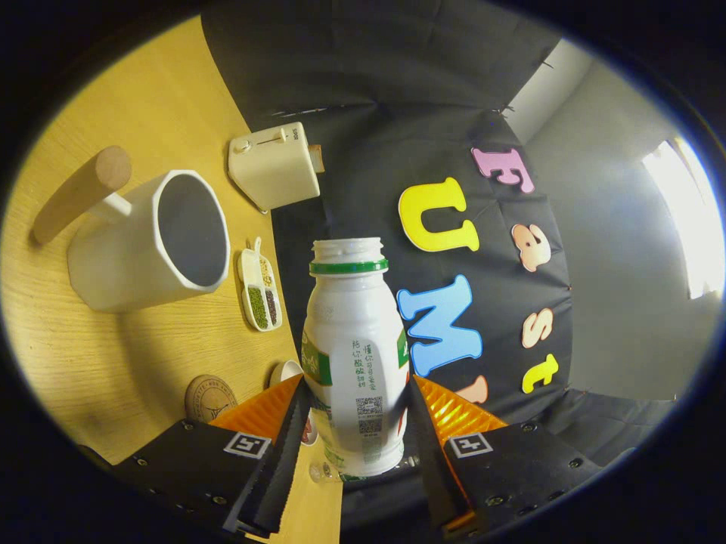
* **the round coaster near <210, 399>-to-spot at pixel <232, 279> depth gap:** 19.0cm.
* **depth of the white bottle near <356, 355>:** 10.2cm.
* **point-to-point distance the round coaster near <210, 399>–the cream toaster near <274, 165>:** 48.2cm.
